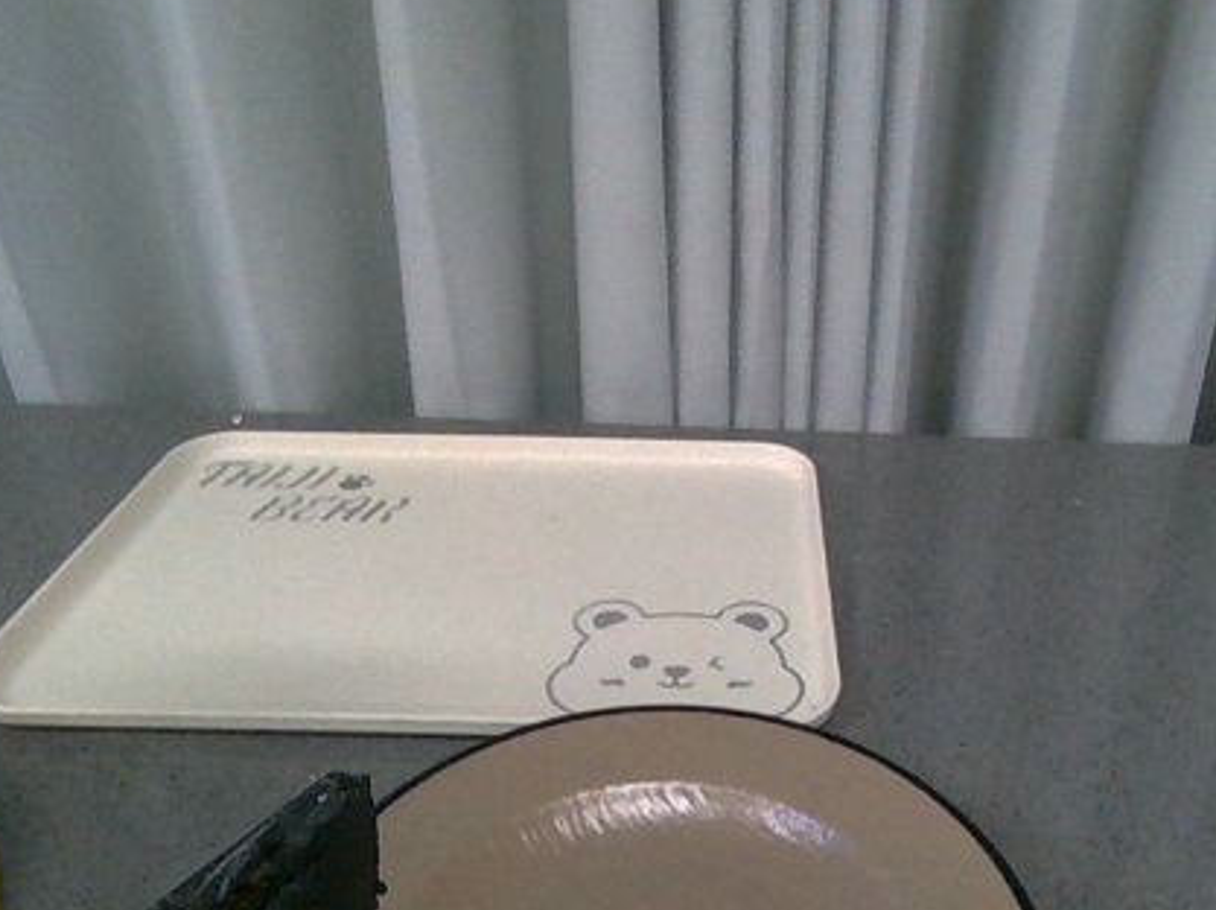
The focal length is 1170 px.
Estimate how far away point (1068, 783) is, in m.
0.457
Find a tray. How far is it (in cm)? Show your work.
Pixel: (281, 581)
Opposite edges: (49, 577), (825, 591)
Size in the image = √((825 − 49)² + (591 − 577)²) = 776 px
Physical size ≈ 37.7 cm
Distance = focal length × physical size ÷ size in the image = 1170 × 37.7 ÷ 776 = 56.8 cm
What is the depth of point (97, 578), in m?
0.572
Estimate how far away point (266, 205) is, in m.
0.677
